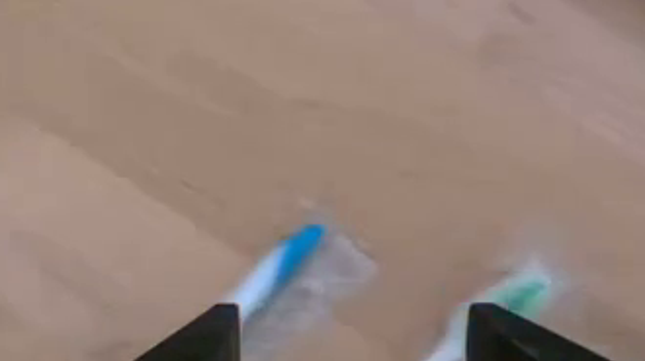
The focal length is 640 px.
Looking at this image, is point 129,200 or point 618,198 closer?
point 129,200

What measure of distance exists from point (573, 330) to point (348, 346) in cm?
6.7

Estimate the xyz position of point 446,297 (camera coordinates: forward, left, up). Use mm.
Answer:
(183, -36, -34)

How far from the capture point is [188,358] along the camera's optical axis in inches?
3.12

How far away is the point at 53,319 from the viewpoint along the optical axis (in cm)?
16.4

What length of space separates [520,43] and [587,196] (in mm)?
54

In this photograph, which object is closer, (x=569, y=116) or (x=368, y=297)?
(x=368, y=297)

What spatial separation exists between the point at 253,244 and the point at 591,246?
10.3 centimetres

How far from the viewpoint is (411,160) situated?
19.4 centimetres

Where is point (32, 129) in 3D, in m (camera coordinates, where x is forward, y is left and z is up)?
(0.179, 0.084, 0.015)

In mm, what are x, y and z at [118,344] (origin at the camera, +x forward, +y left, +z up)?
(164, 55, -44)

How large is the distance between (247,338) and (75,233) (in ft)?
0.184

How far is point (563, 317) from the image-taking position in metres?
0.186

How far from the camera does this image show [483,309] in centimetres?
10.2

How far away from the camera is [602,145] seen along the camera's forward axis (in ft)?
0.677

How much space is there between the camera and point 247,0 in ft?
0.664

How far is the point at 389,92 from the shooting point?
200 millimetres

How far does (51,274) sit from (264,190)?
6.4 cm

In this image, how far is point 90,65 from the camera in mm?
188

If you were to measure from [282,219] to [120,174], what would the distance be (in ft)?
0.159
